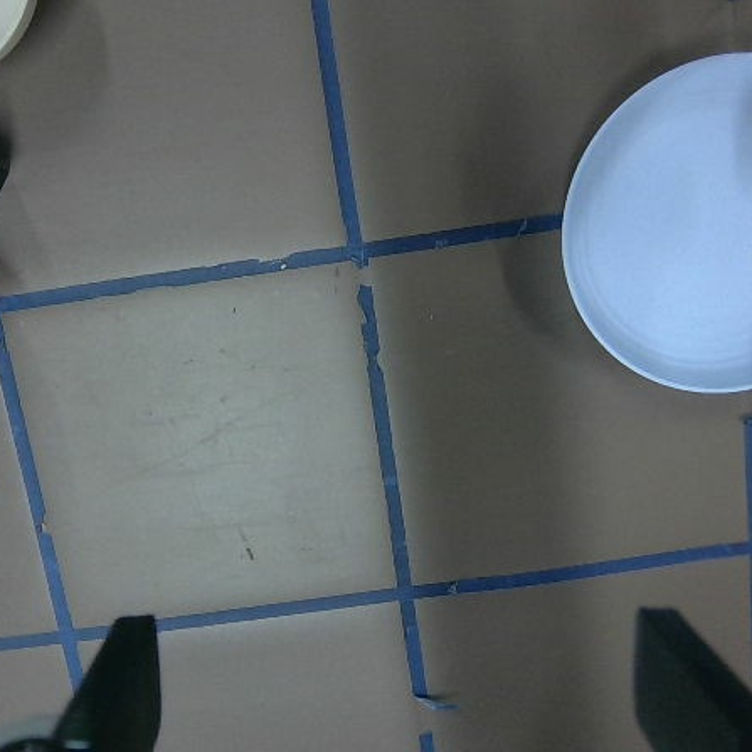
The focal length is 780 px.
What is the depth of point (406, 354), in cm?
50.4
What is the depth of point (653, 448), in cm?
51.6
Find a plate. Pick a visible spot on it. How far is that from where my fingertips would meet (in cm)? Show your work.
Where the fingertips would meet: at (389, 630), depth ≈ 16.0 cm
Plate: at (670, 288), depth ≈ 48.8 cm
Ahead = object depth − fingertip depth = 48.8 − 16.0 = 32.8 cm
Right of the fingertips ≈ 20.0 cm
Down from the fingertips ≈ -9.5 cm
Straight-line distance = √(ahead² + right² + down²) = √(32.8² + 20.0² + (-9.5)²) = 39.6 cm
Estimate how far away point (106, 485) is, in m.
0.53
